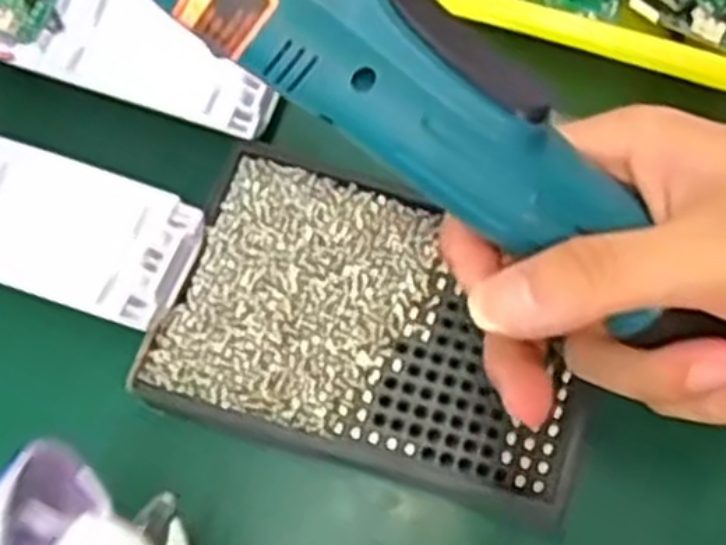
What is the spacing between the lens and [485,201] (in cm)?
25.2

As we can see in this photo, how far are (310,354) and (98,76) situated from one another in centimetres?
11.7

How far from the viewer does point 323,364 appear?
328 millimetres

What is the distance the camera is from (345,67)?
23.7cm

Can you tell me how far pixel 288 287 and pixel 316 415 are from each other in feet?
0.136

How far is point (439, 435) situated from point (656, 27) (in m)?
0.162

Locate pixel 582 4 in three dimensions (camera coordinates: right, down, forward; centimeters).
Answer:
(8.1, -9.8, 36.5)

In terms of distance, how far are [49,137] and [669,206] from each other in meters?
0.194

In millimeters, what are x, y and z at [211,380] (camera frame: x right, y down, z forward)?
(-46, 33, 324)

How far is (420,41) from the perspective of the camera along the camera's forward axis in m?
0.233

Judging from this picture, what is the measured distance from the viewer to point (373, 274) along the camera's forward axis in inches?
13.13

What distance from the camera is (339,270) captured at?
0.333 metres

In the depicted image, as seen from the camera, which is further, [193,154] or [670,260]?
[193,154]

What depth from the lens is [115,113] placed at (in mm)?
345

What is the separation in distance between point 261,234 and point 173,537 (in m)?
0.104

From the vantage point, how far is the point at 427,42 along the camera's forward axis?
23.4cm

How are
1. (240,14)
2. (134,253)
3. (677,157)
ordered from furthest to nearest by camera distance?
(134,253)
(677,157)
(240,14)

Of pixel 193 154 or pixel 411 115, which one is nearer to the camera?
pixel 411 115

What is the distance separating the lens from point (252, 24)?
0.765 feet

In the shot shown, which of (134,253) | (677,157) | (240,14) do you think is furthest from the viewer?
(134,253)

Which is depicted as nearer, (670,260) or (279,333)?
(670,260)

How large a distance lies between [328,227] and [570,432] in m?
0.101

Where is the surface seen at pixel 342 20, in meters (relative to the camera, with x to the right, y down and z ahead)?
(-0.004, -0.057, 0.231)
